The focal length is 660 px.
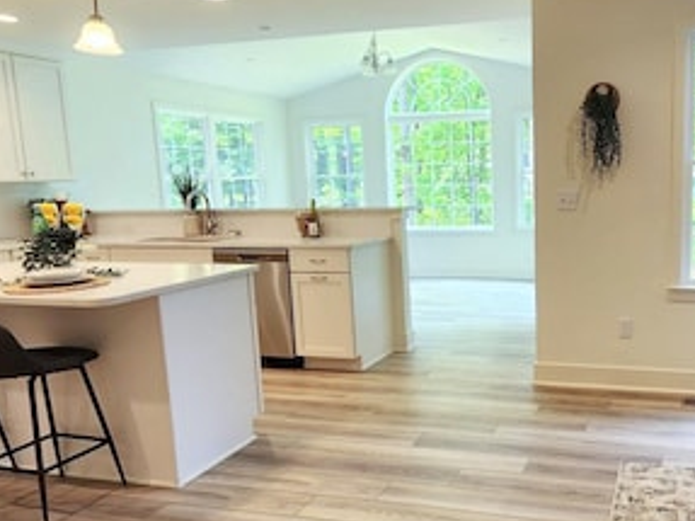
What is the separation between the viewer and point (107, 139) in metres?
7.02

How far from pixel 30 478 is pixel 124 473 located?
1.63 ft

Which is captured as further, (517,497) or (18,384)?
(18,384)

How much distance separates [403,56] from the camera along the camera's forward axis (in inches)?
351

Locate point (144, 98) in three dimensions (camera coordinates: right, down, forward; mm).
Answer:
(-1922, -1633, 7506)

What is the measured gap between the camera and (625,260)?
147 inches

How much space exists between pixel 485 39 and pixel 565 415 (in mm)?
5179

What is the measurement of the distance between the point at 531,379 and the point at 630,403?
0.74 metres

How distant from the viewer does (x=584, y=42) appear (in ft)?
12.1

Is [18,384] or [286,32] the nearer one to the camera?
[18,384]

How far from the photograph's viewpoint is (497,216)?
8.47 meters

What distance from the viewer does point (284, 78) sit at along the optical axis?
9.00 m

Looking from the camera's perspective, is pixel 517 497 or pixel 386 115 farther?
pixel 386 115

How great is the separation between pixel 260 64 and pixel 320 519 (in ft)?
21.4

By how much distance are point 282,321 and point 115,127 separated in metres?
3.20

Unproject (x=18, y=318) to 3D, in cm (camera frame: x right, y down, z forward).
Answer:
(-141, 27, 347)

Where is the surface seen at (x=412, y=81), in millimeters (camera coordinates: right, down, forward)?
(960, -2424, 9079)

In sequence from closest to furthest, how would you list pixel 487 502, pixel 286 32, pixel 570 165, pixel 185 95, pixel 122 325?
pixel 487 502 < pixel 122 325 < pixel 570 165 < pixel 286 32 < pixel 185 95

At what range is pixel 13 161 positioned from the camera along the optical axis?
19.1ft

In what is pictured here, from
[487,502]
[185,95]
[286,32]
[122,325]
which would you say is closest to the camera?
[487,502]

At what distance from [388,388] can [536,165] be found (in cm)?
170

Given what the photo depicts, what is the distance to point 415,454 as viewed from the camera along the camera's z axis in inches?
126

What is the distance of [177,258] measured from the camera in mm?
5437
